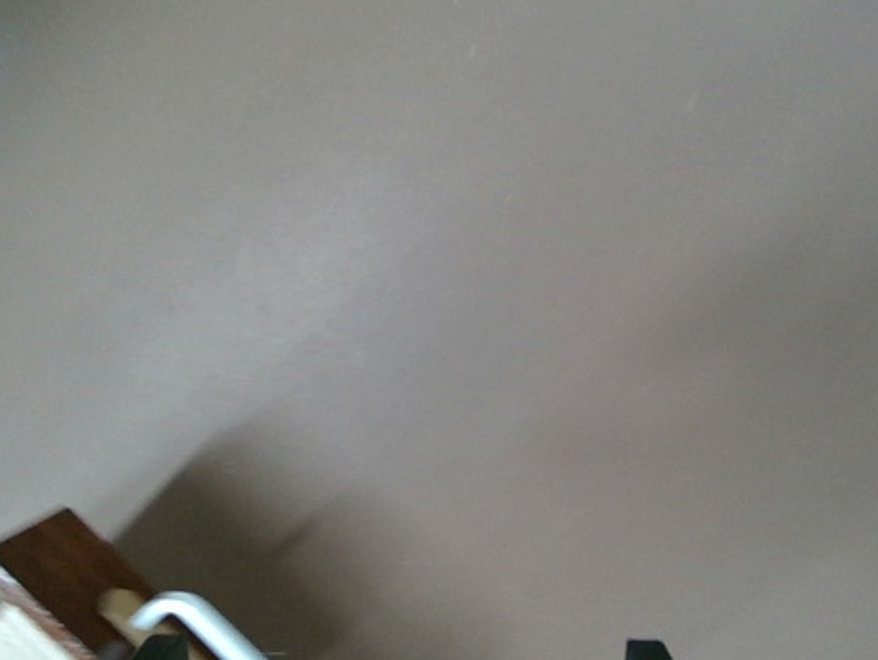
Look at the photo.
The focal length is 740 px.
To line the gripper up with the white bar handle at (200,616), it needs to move 13 centimetres to the left.
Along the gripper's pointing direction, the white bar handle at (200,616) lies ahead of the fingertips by 24 centimetres.
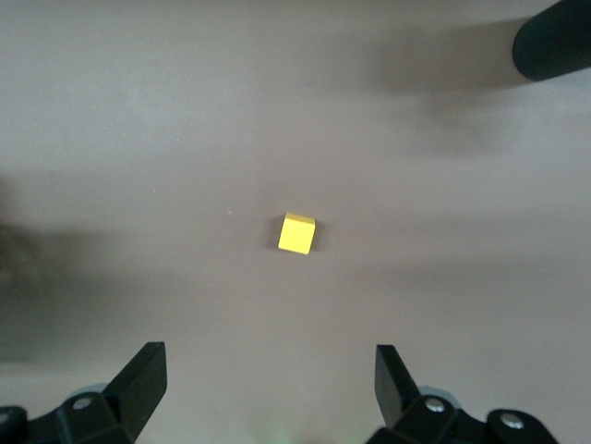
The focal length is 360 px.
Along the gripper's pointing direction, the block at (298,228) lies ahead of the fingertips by 40 centimetres.
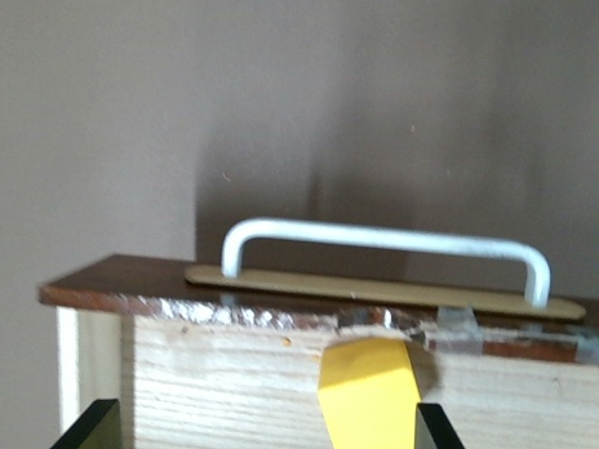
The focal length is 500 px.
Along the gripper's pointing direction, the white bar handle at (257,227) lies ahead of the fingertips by 10 centimetres.
